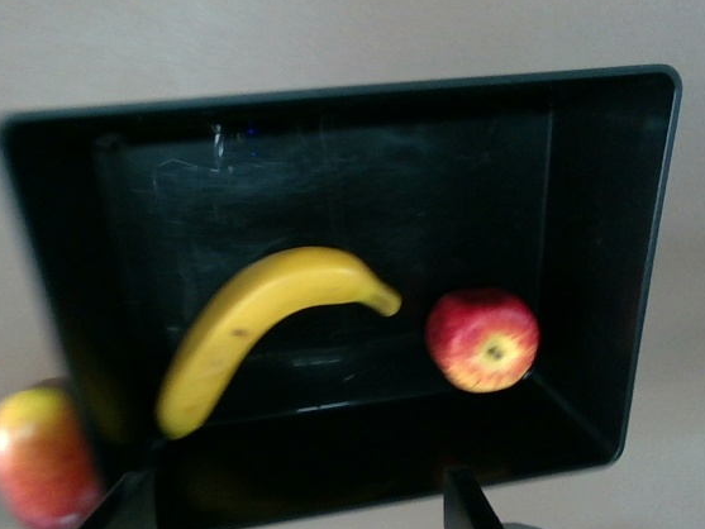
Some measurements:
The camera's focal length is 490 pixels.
Operator: Which side should I shove the tray seen at (646, 238) from, right or left, so it slides out of the frame across the closer side edge?
a) right
b) left
Robot: b
Operator: To widen the gap between the red-yellow mango seen at (37, 460) and the apple seen at (482, 341) by nudging only the apple seen at (482, 341), which side of the apple seen at (482, 341) do you touch, left or right, in the camera's view?
a) right
b) left
Robot: b
Operator: Which word wrongly describes where the banana seen at (261, 327) is relative to the red-yellow mango seen at (37, 460), right or left?
a) left
b) right
Robot: a
Operator: Using clock directions with 12 straight ahead, is the tray seen at (646, 238) nearer 9 o'clock or 3 o'clock for someone behind the camera facing the same way?
a) 9 o'clock
b) 3 o'clock
Robot: b
Operator: Reading the picture like a line of English text, which of the apple seen at (482, 341) or the banana seen at (261, 327) would you reach first?
a) the apple
b) the banana
Robot: b
Operator: If the image is revealed gradually from the bottom up, which of the apple seen at (482, 341) or the red-yellow mango seen at (37, 460) appears first?
a) the red-yellow mango
b) the apple
Robot: a
